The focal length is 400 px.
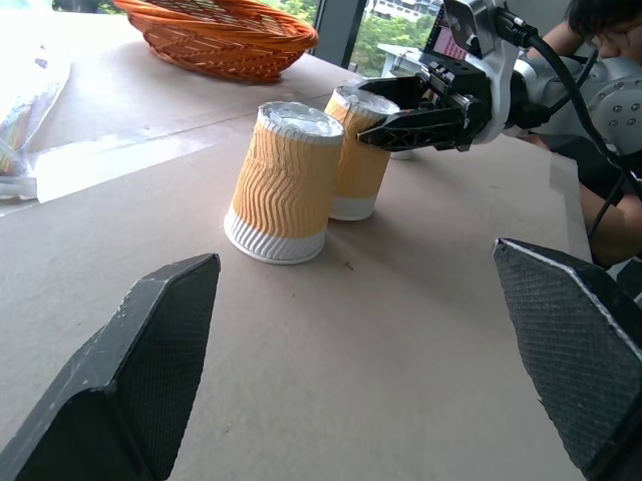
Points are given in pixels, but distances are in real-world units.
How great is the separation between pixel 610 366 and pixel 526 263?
3.0 cm

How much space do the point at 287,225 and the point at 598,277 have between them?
18.0 cm

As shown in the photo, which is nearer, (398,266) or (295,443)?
(295,443)

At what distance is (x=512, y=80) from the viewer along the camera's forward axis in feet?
1.007

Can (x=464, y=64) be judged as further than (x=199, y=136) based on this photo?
No

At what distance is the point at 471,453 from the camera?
176 mm

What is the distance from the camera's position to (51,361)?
0.157 m

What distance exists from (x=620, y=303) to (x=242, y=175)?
20.5 centimetres

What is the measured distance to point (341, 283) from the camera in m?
0.253

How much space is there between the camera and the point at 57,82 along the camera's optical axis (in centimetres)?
36.3

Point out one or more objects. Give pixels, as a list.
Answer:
- person (607, 40)

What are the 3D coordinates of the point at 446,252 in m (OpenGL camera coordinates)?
(0.100, -0.008, -0.316)

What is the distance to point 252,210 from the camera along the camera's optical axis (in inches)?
9.25

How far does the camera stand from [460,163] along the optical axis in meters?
0.499

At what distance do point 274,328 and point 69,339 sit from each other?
9.2cm

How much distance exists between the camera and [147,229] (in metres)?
0.242

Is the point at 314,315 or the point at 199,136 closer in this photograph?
the point at 314,315

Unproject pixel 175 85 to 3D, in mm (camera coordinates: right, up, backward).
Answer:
(-166, 178, -448)
